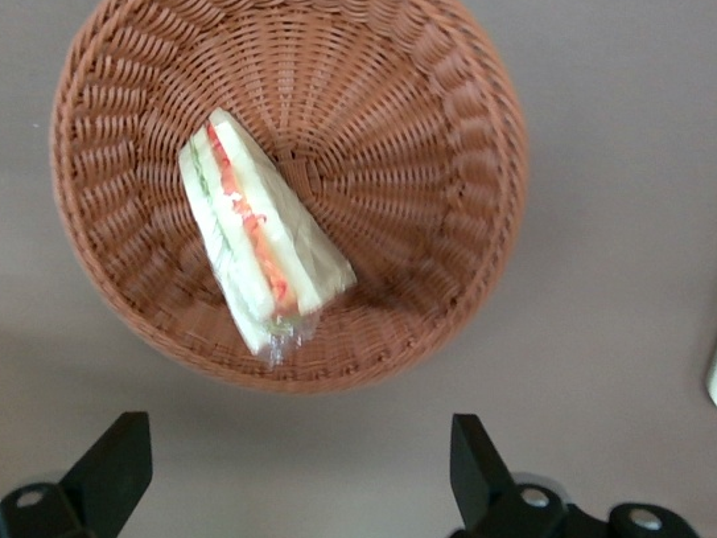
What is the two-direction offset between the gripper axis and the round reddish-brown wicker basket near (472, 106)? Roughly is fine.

It's 9 centimeters to the right and 12 centimeters up.

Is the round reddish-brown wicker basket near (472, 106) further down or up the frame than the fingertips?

The round reddish-brown wicker basket near (472, 106) is further up in the frame.

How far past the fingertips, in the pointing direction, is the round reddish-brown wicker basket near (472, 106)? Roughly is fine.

Close to 17 centimeters.

